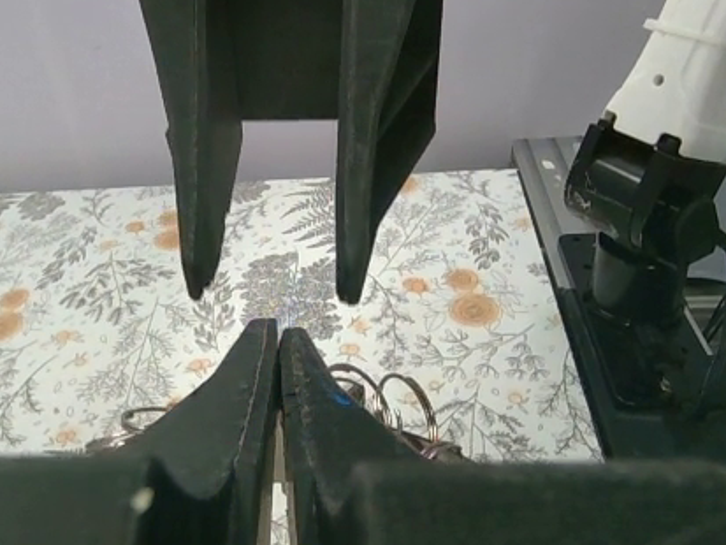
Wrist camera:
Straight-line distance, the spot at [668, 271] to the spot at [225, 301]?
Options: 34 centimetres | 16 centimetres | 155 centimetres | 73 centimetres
34 centimetres
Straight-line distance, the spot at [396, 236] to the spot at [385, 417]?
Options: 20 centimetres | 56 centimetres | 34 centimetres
56 centimetres
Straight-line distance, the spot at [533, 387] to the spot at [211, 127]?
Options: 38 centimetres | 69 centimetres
38 centimetres
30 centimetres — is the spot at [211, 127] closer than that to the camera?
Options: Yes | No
Yes
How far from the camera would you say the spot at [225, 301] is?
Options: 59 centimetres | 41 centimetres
59 centimetres
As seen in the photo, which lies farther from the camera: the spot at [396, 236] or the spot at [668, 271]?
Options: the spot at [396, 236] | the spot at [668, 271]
the spot at [396, 236]
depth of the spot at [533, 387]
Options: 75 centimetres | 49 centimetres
49 centimetres
